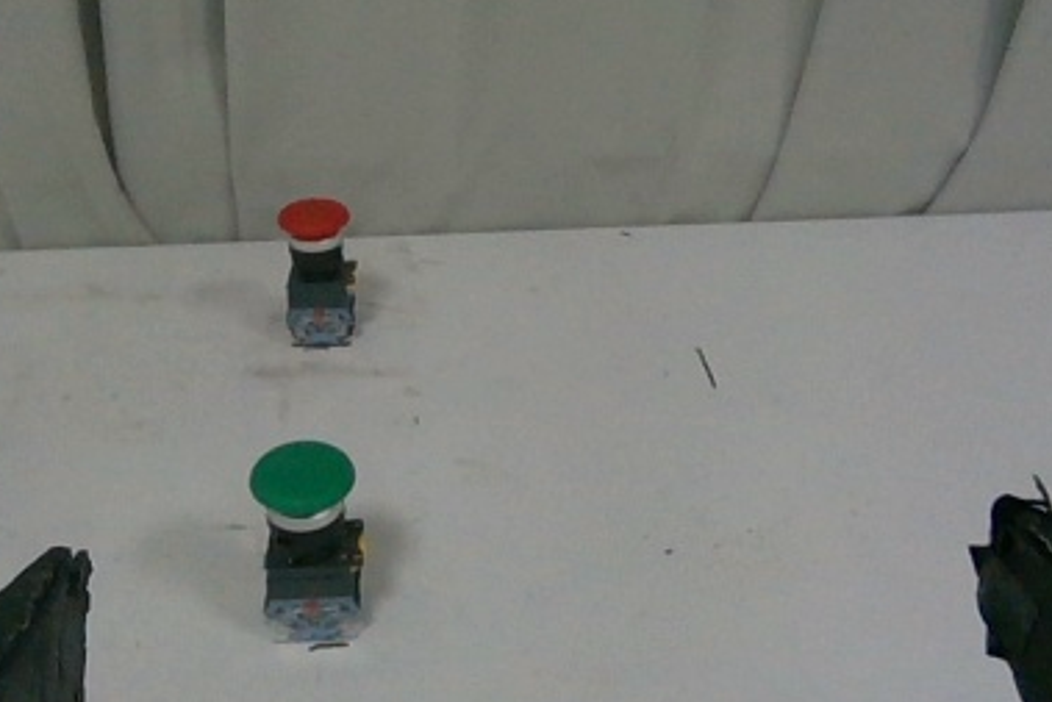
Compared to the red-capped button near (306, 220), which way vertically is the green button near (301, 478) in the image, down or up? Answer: down
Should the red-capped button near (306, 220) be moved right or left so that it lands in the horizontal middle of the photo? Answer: right
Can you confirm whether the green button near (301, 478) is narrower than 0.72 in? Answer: No.
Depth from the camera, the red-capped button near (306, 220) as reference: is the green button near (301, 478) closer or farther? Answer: closer
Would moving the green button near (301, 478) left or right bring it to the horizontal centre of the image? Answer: right
